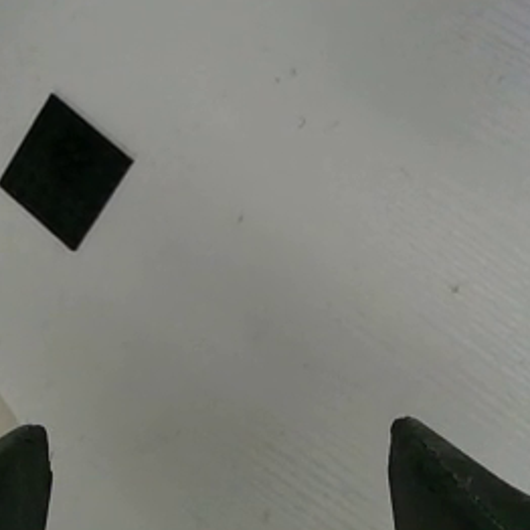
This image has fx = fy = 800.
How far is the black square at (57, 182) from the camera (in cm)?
35.1
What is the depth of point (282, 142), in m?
0.307
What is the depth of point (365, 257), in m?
0.303
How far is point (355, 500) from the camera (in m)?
0.317
